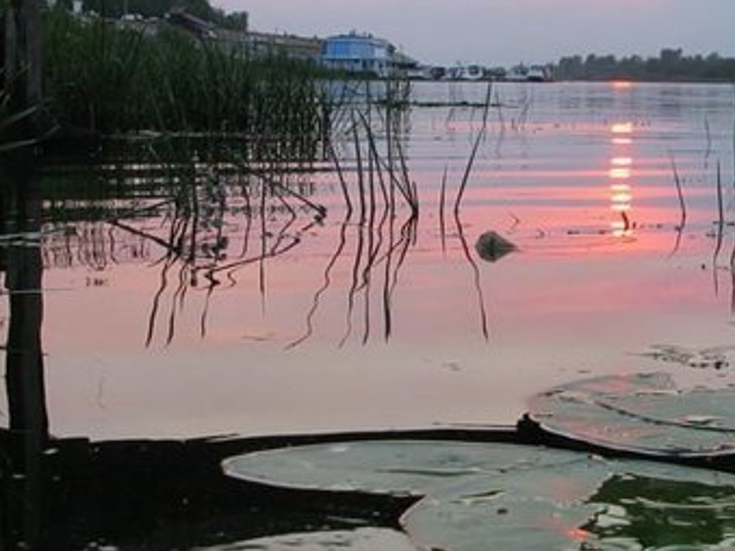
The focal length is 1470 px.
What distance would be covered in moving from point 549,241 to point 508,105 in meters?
21.5

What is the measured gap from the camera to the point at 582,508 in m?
1.74

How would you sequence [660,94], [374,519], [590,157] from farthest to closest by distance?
[660,94] > [590,157] > [374,519]

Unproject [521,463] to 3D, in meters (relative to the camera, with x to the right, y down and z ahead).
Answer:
(0.21, 0.25, 2.00)

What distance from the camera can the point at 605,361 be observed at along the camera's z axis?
295cm

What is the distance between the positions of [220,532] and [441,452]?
0.40 metres

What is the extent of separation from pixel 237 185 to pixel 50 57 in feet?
14.3

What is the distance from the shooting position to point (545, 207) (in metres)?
6.62

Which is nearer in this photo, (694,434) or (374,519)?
(374,519)

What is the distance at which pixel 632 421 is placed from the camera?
2.28m

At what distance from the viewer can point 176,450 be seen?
216cm

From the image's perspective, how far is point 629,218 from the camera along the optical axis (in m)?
6.13

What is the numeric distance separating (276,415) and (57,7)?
1171 centimetres

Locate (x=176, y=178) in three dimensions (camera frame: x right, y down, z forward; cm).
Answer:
(-94, -48, 729)

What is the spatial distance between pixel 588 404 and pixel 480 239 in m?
2.73

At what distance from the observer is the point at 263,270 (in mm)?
4266

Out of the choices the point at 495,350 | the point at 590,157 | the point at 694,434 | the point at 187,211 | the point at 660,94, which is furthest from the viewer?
the point at 660,94

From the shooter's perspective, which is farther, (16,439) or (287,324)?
(287,324)

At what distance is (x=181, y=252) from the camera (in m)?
4.51

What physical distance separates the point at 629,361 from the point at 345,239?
7.52ft

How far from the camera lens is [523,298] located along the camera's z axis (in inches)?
150

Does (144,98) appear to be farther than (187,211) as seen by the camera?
Yes

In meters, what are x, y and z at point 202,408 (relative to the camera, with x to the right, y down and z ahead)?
(-0.27, 0.22, 2.45)
